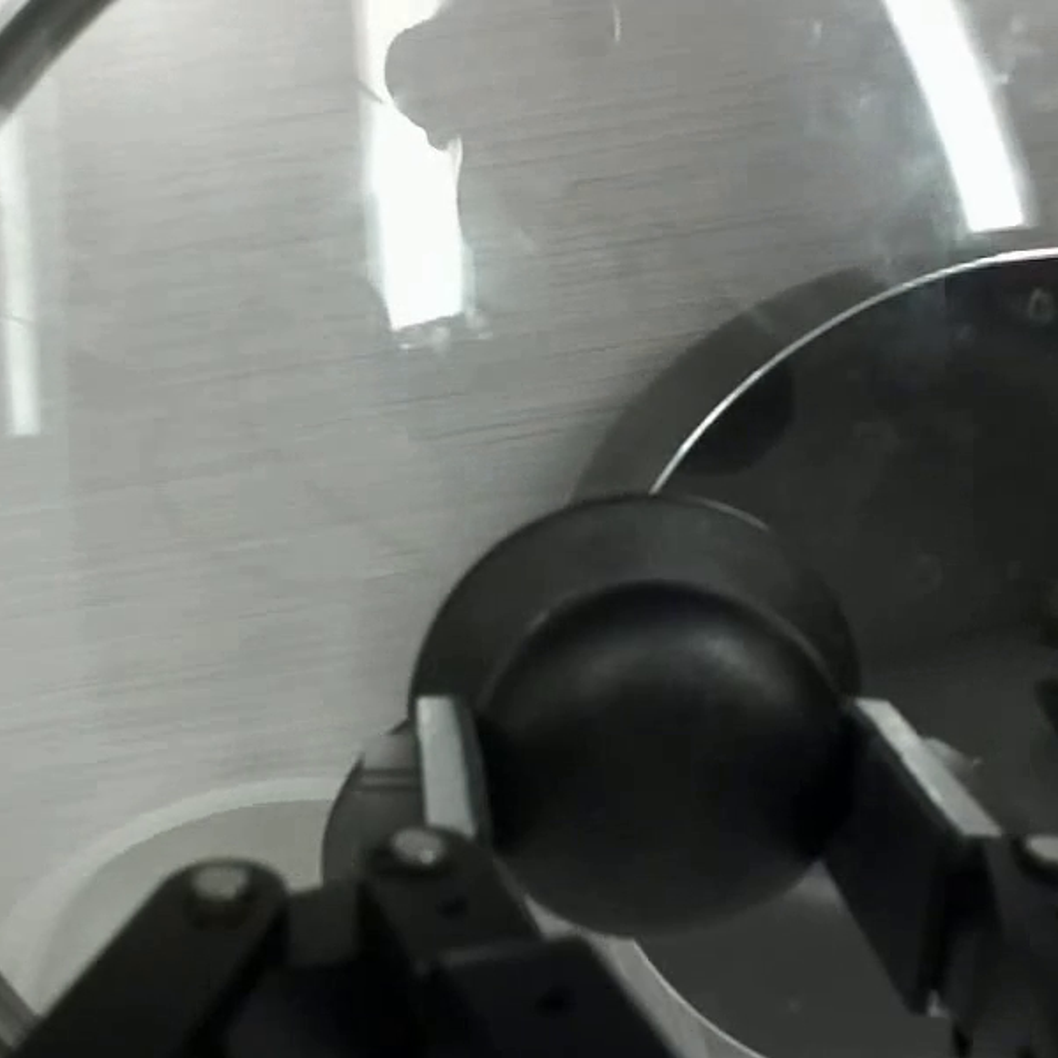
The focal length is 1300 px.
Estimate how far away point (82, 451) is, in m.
0.43
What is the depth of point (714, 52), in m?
0.40
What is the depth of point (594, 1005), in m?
0.10
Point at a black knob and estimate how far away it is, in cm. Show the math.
Location: (640, 647)
Opposite edges: (553, 515), (759, 900)
Size in the image = sqrt((759 - 553)**2 + (900 - 515)**2) = 437 px
Actual size ~ 5.2 cm
Depth = focal length * actual size / size in the image = 1300 * 5.2 / 437 = 15.5 cm
